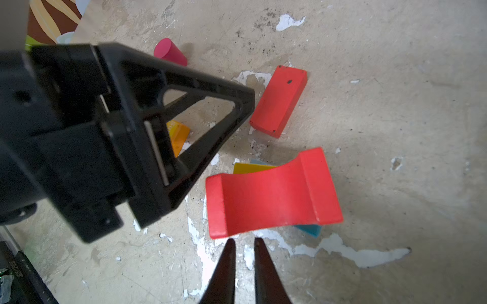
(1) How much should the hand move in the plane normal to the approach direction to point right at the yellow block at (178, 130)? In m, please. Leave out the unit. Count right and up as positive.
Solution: -0.070, 0.021
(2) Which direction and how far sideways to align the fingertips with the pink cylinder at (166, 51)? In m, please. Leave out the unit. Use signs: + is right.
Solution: -0.092
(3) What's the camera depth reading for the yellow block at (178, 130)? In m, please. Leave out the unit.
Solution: 0.192
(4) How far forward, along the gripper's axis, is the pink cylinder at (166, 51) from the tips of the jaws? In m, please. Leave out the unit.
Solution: 0.180
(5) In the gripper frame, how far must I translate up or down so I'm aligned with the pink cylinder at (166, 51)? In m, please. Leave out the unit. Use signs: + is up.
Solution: 0.096
